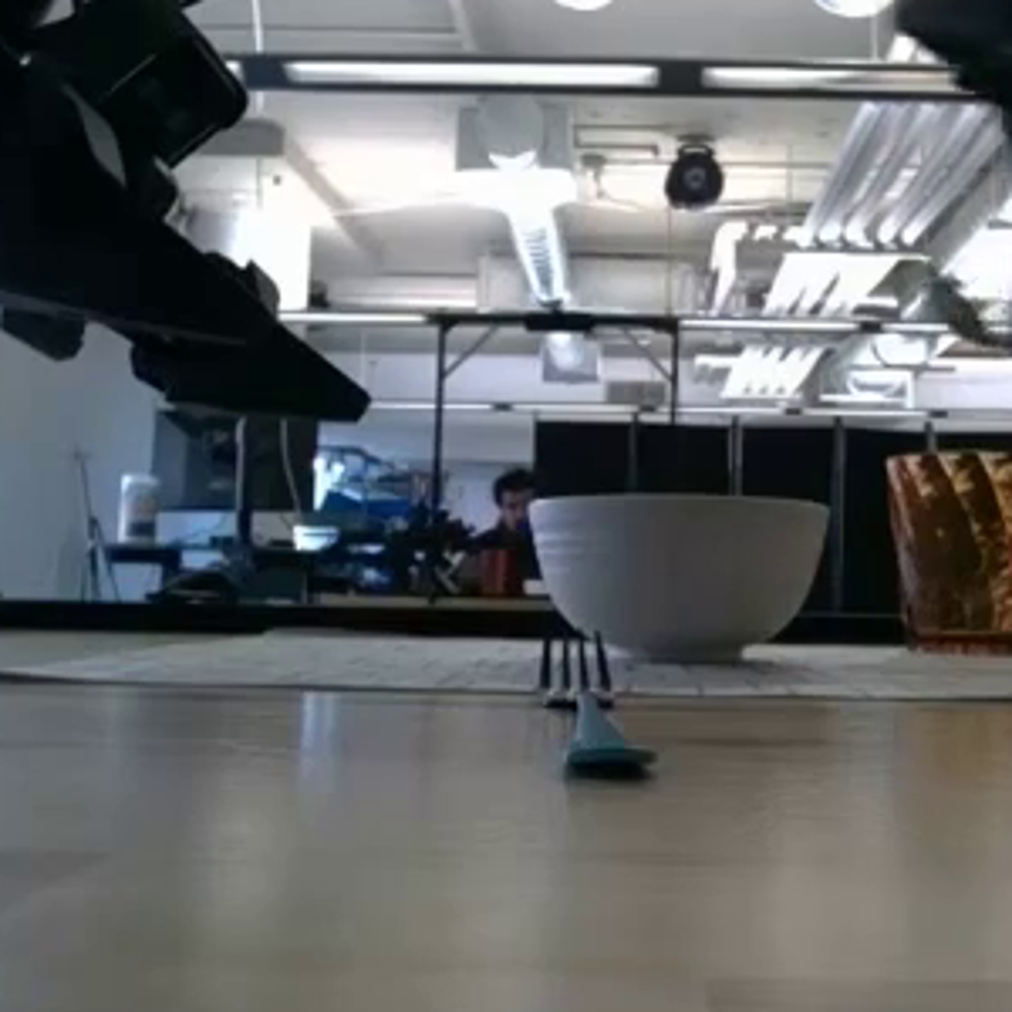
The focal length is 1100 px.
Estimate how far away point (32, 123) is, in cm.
27.9
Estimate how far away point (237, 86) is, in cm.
37.3
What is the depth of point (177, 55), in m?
0.349
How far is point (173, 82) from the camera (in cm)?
35.6
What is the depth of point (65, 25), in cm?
34.3
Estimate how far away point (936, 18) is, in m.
0.317
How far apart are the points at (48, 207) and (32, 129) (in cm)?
2.3
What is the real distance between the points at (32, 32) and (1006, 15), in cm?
32.0
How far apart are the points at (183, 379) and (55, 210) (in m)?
0.102
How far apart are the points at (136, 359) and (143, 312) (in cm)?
12.2
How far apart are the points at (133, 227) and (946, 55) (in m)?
0.249
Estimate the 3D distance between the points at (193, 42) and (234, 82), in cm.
2.3
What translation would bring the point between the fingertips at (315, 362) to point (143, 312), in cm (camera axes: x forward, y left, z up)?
-4.5, 3.3, 0.9
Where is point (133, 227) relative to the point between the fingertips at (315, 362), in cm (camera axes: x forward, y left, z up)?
-4.5, 3.6, 3.1
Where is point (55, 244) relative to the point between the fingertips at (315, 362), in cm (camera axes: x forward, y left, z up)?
-4.6, 5.6, 2.6
